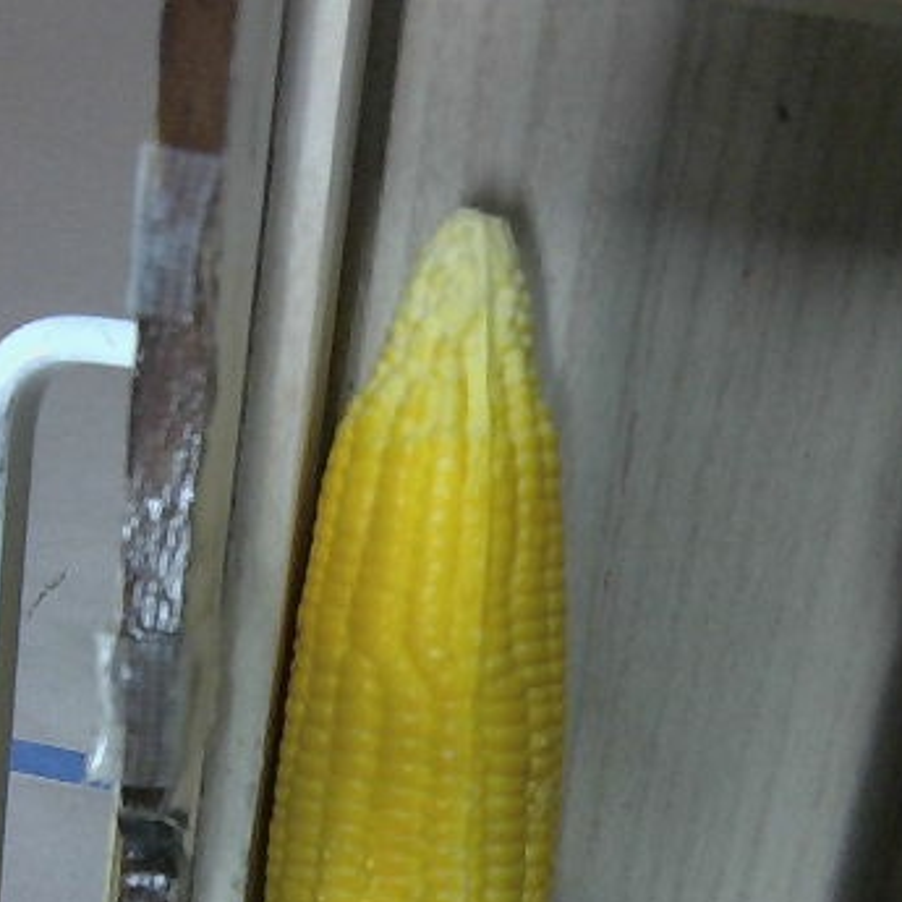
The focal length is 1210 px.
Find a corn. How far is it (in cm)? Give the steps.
Pixel: (422, 756)
Endpoints: (286, 725), (559, 747)
Size in pixels = √((559 - 286)² + (747 - 725)²) = 274 px
Actual size ≈ 3.8 cm
Depth = focal length × actual size / size in pixels = 1210 × 3.8 / 274 = 16.8 cm
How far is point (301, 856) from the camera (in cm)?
16.5
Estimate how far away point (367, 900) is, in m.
0.16
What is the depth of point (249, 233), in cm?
13.7
